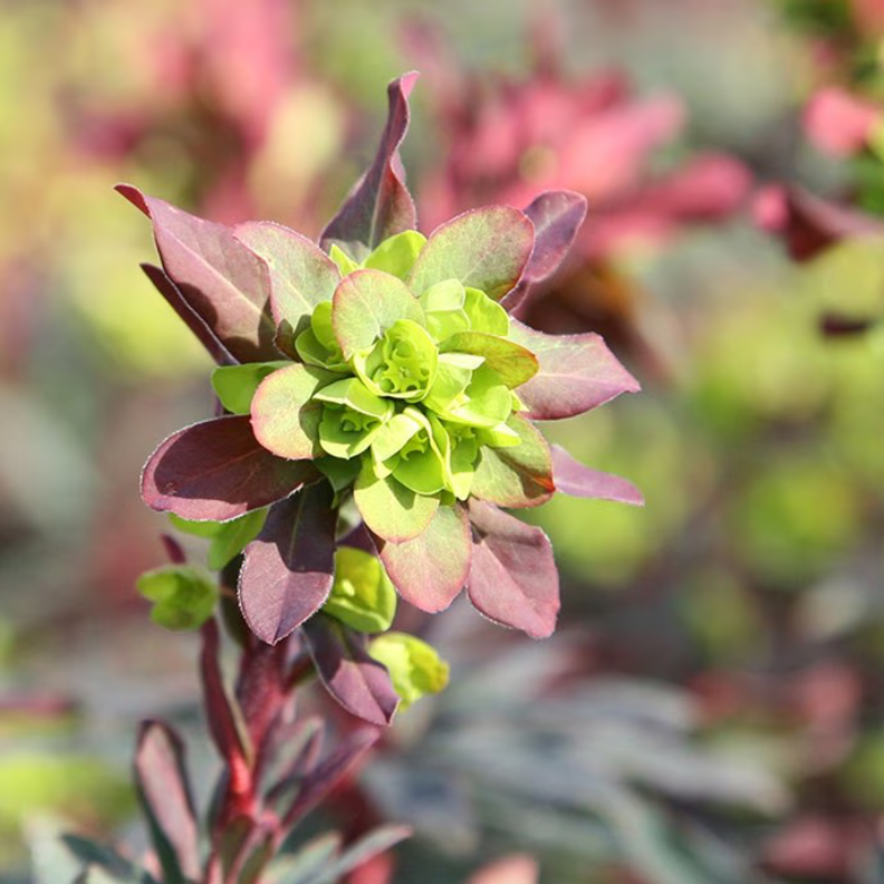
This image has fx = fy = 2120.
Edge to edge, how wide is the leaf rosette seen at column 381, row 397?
7.0 cm.
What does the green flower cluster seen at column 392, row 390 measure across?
3.5 cm.
